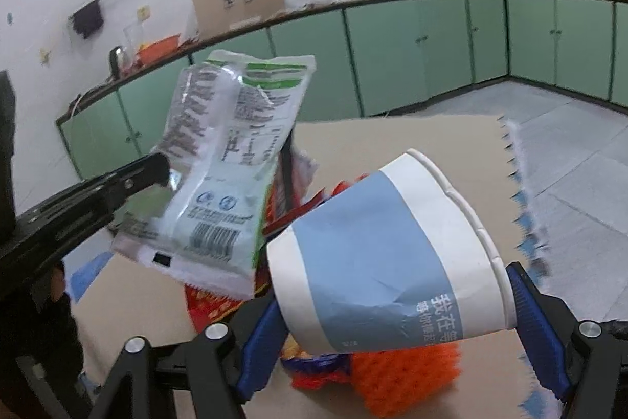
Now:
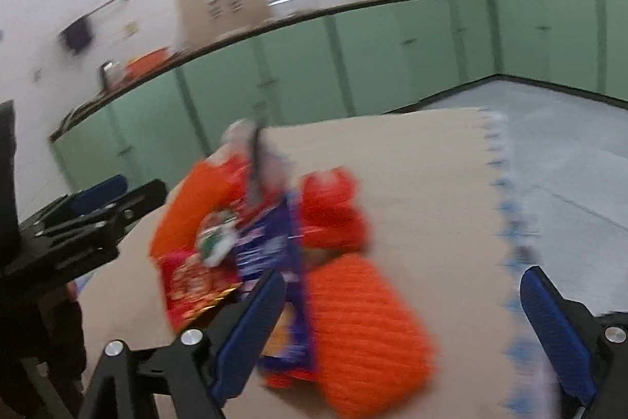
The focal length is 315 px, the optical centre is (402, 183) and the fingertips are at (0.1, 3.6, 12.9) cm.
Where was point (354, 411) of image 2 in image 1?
[379, 409]
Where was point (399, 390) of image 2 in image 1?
[420, 390]
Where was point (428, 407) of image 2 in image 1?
[447, 408]
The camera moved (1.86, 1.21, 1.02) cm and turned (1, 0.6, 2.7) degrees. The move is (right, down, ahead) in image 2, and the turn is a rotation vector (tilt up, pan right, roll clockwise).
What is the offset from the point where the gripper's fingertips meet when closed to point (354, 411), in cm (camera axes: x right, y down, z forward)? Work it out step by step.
Match in image 1: (379, 409)
Lens distortion: too large to triangulate
Depth by eye ~ 13.5 cm
Right of the camera ~ -2.6 cm
Down from the camera ~ 12.2 cm
From the fingertips = (right, down, depth) - fingertips = (-2.6, 12.2, 13.5) - (0.1, 3.6, 12.9) = (-2.7, 8.6, 0.6) cm
Between the fingers? no
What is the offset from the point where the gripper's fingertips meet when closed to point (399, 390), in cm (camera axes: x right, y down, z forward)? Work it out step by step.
Match in image 1: (420, 390)
Lens distortion: too large to triangulate
Depth by eye ~ 14.6 cm
Right of the camera ~ -0.2 cm
Down from the camera ~ 11.4 cm
From the fingertips = (right, down, depth) - fingertips = (-0.2, 11.4, 14.6) - (0.1, 3.6, 12.9) = (-0.3, 7.8, 1.7) cm
Between the fingers? no
